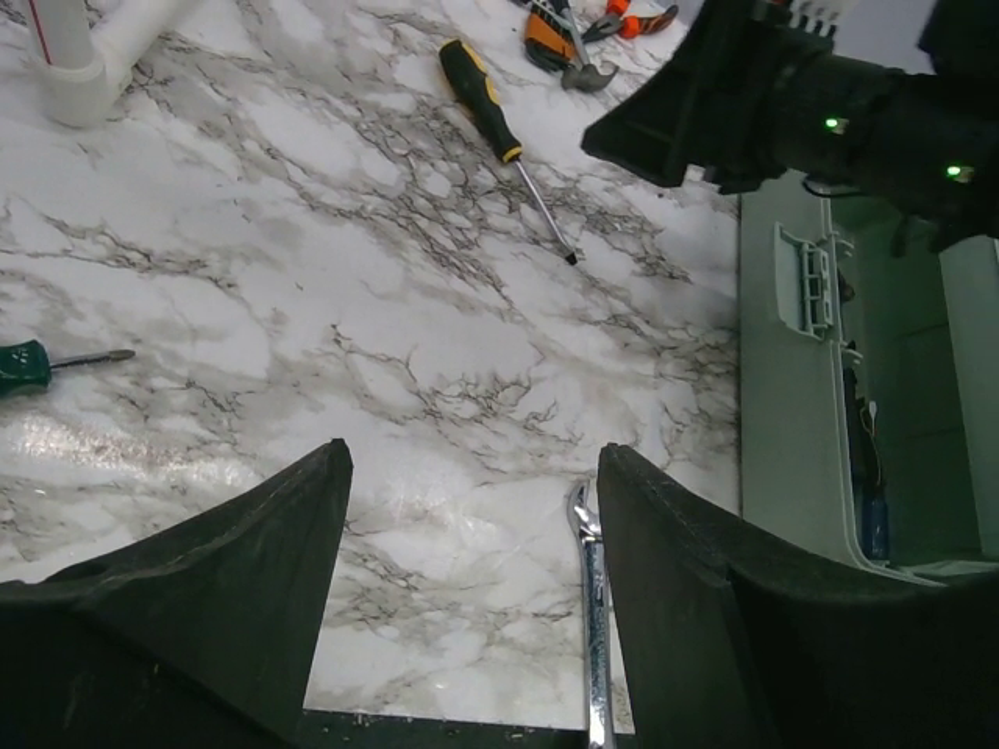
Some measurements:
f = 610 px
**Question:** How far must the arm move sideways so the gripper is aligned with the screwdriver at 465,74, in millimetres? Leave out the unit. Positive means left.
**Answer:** 23

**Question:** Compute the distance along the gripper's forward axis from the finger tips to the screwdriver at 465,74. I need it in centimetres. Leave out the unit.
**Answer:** 40.6

